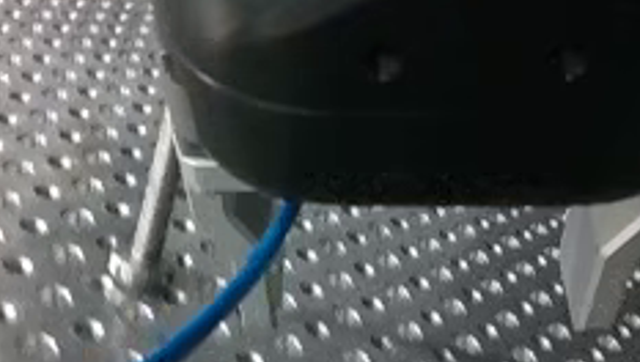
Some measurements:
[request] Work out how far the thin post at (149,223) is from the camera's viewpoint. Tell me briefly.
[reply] The z-distance from the camera to the thin post at (149,223) is 22.1 centimetres.
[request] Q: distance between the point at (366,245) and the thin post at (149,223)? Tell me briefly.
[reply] The 3D distance between the point at (366,245) and the thin post at (149,223) comes to 9.1 centimetres.
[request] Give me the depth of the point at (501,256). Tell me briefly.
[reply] The point at (501,256) lies at roughly 31.6 centimetres from the camera.
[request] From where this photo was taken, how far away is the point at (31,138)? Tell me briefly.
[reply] The z-distance from the camera to the point at (31,138) is 28.0 centimetres.
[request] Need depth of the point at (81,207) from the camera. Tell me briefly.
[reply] The distance from the camera to the point at (81,207) is 25.1 centimetres.
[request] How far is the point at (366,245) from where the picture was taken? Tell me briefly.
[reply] The z-distance from the camera to the point at (366,245) is 28.9 centimetres.
